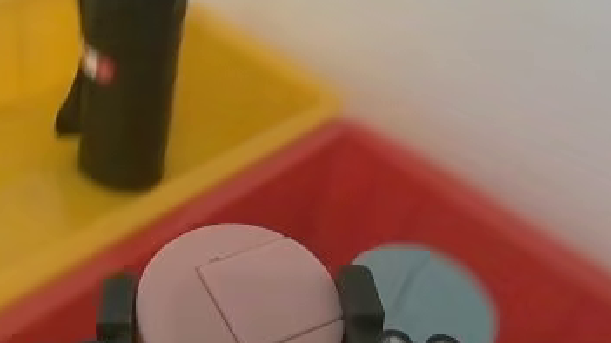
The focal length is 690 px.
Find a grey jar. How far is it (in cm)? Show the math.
Pixel: (427, 293)
Edge pixels: (357, 261), (496, 332)
Span in pixels = sqrt((496 - 357)**2 + (332 - 261)**2) = 156 px
True span ~ 4.4 cm
Depth = focal length * true span / span in pixels = 690 * 4.4 / 156 = 19.5 cm
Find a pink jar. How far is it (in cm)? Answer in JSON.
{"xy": [230, 319], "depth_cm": 15.4}
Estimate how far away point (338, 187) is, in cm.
29.7
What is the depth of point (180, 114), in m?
0.36
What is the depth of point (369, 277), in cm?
16.1
